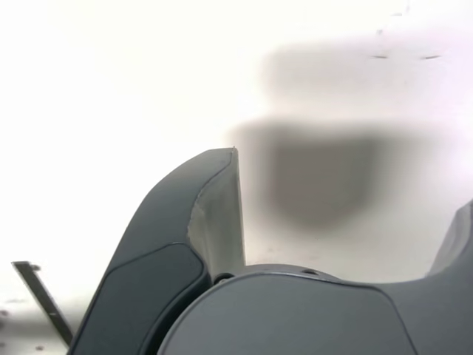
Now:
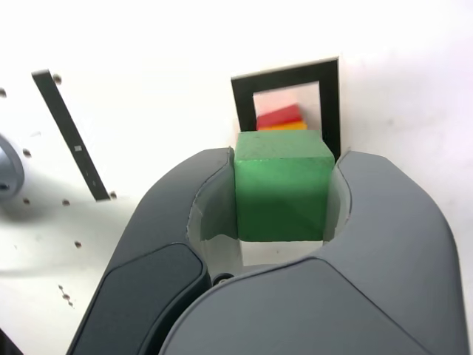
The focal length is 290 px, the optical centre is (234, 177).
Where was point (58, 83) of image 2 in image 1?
[36, 271]
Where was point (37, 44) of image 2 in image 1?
[18, 244]
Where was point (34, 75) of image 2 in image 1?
[14, 264]
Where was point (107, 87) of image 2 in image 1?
[82, 277]
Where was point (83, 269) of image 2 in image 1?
out of view
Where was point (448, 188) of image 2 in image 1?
out of view
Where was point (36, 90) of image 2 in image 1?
[16, 273]
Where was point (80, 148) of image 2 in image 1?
[55, 313]
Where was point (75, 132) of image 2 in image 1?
[52, 303]
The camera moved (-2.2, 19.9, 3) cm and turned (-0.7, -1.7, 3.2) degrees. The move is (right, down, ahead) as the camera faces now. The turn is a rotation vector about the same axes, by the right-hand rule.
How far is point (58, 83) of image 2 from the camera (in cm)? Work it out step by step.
In image 1: (36, 271)
Lens distortion: small
Without the rotation = (36, 271) rotated by (0.7, 1.7, -3.2) degrees = (54, 276)
Disparity in y = 276 - 83 = 193 px
Pixels from centre = 276 - 177 = 99 px
Depth = (focal length * move down - pixels from centre * move ahead) / disparity = (290 * 19.9 - 99 * 3) / 193 = (5771 - 297) / 193 = 5474 / 193 = 28.4 cm
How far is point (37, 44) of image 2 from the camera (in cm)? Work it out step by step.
In image 1: (18, 244)
Lens distortion: small
Without the rotation = (18, 244) rotated by (0.7, 1.7, -3.2) degrees = (36, 250)
Disparity in y = 250 - 44 = 206 px
Pixels from centre = 250 - 177 = 73 px
Depth = (focal length * move down - pixels from centre * move ahead) / disparity = (290 * 19.9 - 73 * 3) / 206 = (5771 - 219) / 206 = 5552 / 206 = 27.0 cm
